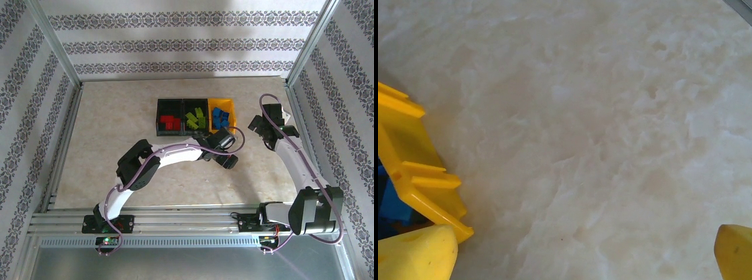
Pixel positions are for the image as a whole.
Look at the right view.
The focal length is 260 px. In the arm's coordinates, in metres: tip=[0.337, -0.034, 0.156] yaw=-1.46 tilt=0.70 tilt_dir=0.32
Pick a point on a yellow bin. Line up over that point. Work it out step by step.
Yellow bin: pixel (410, 163)
Spot straight below the gripper: (613, 214)
Offset right in the image ≈ -0.148 m
Offset up in the image ≈ 0.041 m
Image right, in the arm's axes = (cos(yaw), sin(yaw)) = (cos(-1.46), sin(-1.46)) = (0.111, -0.994)
Image up, in the arm's axes = (-sin(yaw), cos(yaw)) = (0.994, 0.111)
Move = offset right * image right + offset up * image up = -0.148 * (0.111, -0.994) + 0.041 * (0.994, 0.111) = (0.024, 0.152) m
New position = tip + move = (0.337, -0.034) + (0.024, 0.152) = (0.361, 0.118) m
Length of the move = sqrt(0.024^2 + 0.152^2) = 0.154 m
Already lined up (within 0.02 m)? 0.154 >= 0.02, so no
